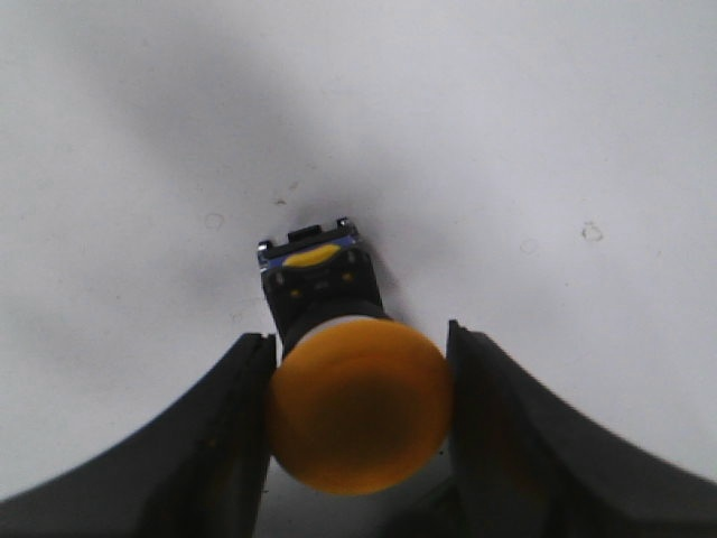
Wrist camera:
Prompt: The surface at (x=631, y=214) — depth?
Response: 199 millimetres.

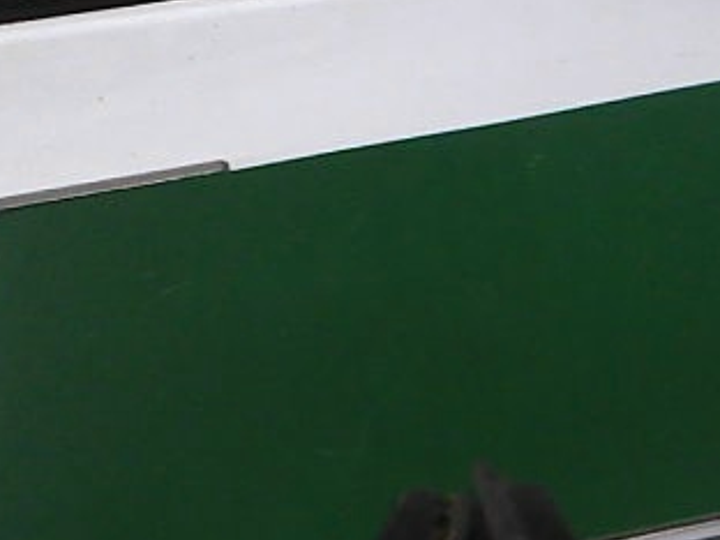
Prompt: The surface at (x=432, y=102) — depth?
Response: 479 millimetres.

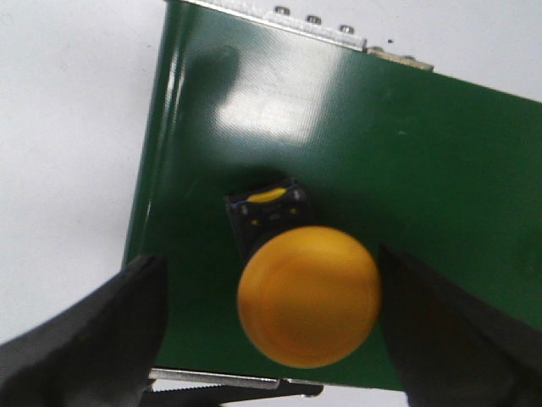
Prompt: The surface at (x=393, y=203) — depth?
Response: 191 millimetres.

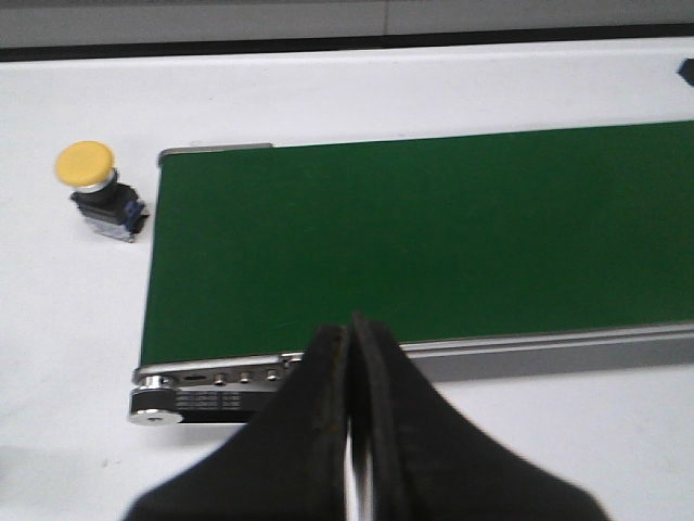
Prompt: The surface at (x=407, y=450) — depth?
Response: 68 millimetres.

